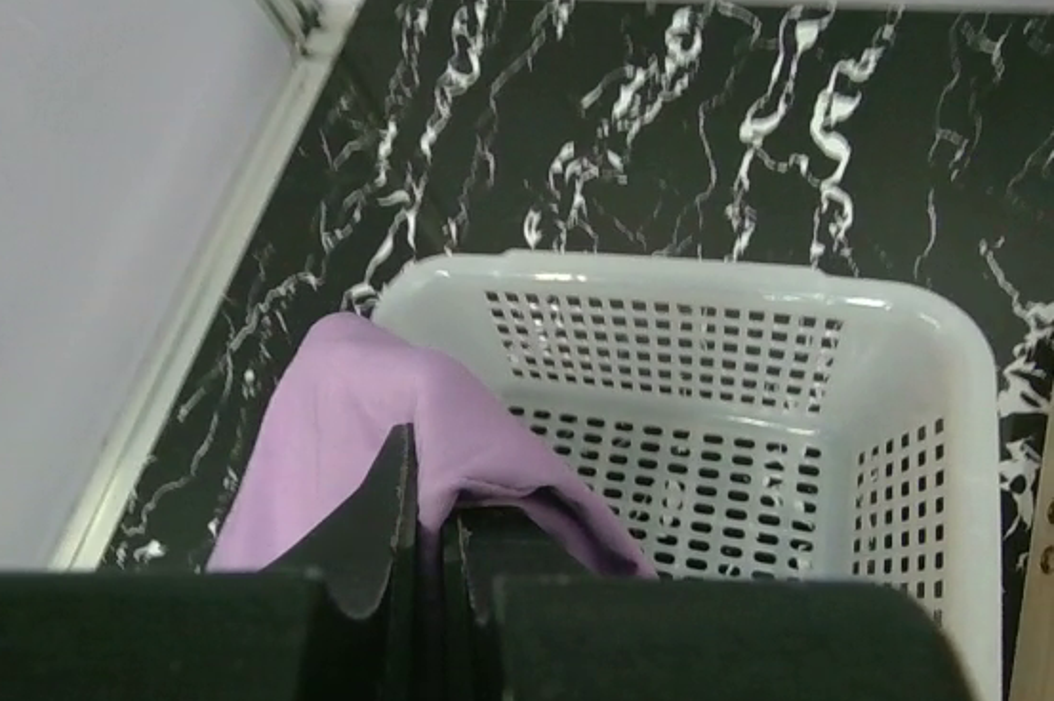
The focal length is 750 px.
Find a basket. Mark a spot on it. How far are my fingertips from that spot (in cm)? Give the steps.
Where the fingertips would meet: at (437, 450), depth ≈ 14.9 cm
Basket: at (776, 421), depth ≈ 38.0 cm
Ahead = object depth − fingertip depth = 38.0 − 14.9 = 23.1 cm
Right of the fingertips ≈ 17.2 cm
Down from the fingertips ≈ 1.6 cm
Straight-line distance = √(ahead² + right² + down²) = √(23.1² + 17.2² + 1.6²) = 28.8 cm
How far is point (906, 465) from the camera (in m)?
0.309
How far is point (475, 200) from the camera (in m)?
0.508
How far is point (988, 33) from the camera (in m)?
0.432
